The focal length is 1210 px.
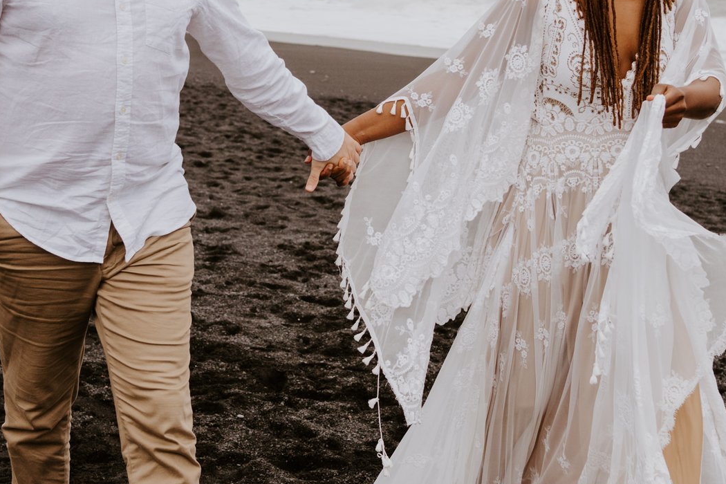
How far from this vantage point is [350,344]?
561cm

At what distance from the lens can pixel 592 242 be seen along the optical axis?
3.21m

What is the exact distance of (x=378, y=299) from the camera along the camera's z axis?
11.8ft

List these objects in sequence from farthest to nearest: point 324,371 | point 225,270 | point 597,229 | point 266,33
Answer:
point 266,33
point 225,270
point 324,371
point 597,229

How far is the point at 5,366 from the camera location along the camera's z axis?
2960 millimetres

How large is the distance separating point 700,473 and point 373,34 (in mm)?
22157

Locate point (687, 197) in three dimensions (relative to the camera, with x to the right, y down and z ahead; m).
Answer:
(2.45, -0.35, 9.35)

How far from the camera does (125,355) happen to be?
272 cm

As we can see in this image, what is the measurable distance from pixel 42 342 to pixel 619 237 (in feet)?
4.90

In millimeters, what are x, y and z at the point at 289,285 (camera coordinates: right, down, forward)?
(-394, 225, 6436)

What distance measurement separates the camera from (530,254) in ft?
11.3

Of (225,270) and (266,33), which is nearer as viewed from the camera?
(225,270)

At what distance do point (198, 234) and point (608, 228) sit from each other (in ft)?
13.9

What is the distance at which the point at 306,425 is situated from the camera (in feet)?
15.2

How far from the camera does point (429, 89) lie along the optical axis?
3.59 meters

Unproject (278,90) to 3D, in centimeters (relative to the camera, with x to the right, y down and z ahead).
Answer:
(-22, -39, 312)

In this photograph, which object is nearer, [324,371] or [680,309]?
[680,309]

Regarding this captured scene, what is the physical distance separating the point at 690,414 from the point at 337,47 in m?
17.5

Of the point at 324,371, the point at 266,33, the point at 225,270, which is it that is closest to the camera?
the point at 324,371

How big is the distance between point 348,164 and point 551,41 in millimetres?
664

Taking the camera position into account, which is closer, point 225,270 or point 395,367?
point 395,367

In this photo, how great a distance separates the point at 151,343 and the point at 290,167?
22.9 feet

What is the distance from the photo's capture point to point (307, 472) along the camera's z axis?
4.21 metres
